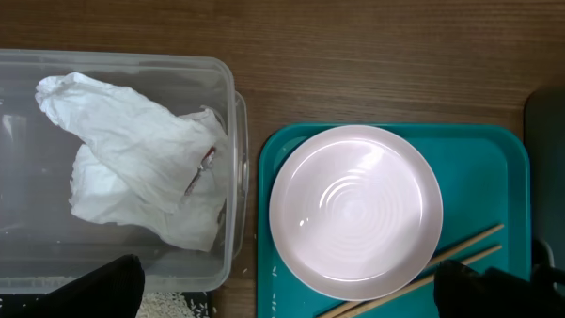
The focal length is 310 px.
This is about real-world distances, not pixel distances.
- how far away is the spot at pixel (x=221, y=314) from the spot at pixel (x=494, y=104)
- 40 cm
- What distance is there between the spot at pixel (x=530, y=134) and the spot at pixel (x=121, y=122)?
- 44 cm
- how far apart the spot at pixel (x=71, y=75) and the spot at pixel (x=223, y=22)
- 17 cm
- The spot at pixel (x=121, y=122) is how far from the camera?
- 29 cm
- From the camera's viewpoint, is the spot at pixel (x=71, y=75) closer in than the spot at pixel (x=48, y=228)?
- yes
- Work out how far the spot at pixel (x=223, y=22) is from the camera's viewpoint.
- 35 cm
